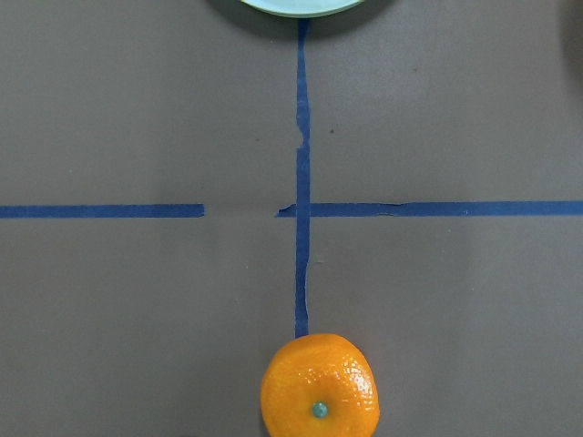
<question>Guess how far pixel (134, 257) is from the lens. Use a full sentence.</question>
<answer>The range from the camera to pixel (134, 257) is 31.2 cm.</answer>
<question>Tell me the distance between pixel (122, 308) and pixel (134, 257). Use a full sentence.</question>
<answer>The estimated distance from pixel (134, 257) to pixel (122, 308) is 3.8 cm.</answer>
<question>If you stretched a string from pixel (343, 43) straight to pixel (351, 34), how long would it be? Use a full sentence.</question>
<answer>The distance separating pixel (343, 43) and pixel (351, 34) is roughly 0.9 cm.</answer>
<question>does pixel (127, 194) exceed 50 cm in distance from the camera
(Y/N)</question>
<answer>N.</answer>
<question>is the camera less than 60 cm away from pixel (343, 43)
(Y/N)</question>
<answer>Y.</answer>
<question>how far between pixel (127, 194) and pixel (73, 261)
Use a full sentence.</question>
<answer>Measured in 3D, the distance from pixel (127, 194) to pixel (73, 261) is 6.5 cm.</answer>
